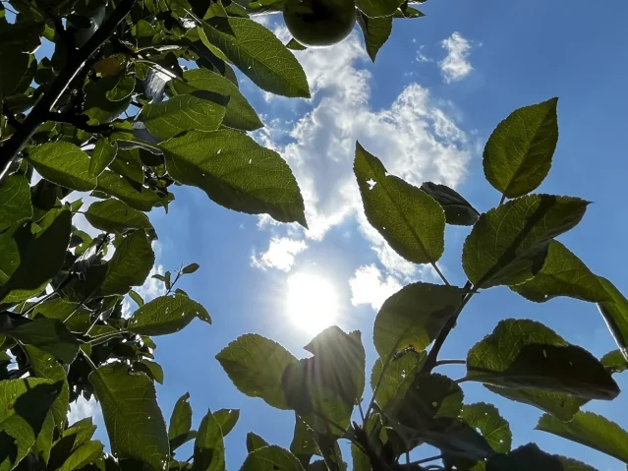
**depth of the green leaf at (539, 361)
1. 758 millimetres
2. 359 millimetres**
2

**depth of the green apple
1. 646 millimetres
2. 338 millimetres
3. 177 millimetres
4. 1237 millimetres**
1

**How long would the green leaf at (539, 361) be if I held it up to a ruler?
1. 78 millimetres
2. 150 millimetres
3. 287 millimetres**
1

